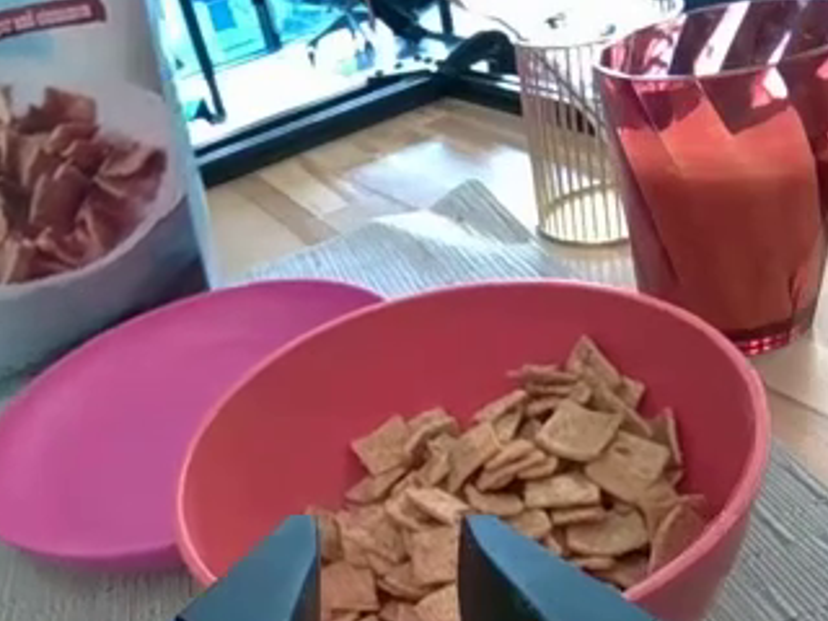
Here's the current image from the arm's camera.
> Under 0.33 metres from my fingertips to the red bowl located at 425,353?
Yes.
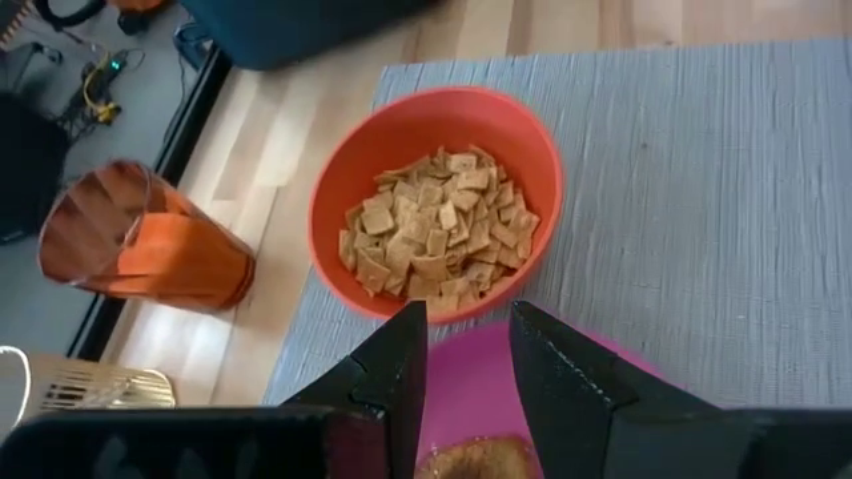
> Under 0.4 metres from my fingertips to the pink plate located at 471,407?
Yes.
